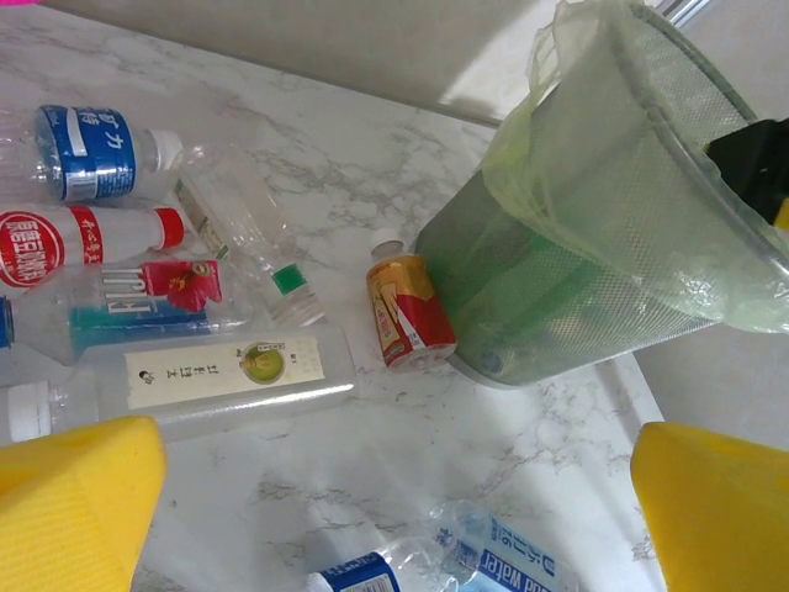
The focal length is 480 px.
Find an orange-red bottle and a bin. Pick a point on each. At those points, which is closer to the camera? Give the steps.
Orange-red bottle: pixel (408, 308), depth: about 41.7 cm
Bin: pixel (592, 233), depth: about 32.9 cm
Compare the depths: 32.9 < 41.7
Closer to the camera: bin
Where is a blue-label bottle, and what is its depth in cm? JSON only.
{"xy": [86, 152], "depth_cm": 32.0}
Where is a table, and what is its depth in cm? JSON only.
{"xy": [395, 517], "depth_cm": 38.1}
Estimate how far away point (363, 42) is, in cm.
58.5
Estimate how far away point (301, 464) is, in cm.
36.1
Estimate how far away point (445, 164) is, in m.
0.646
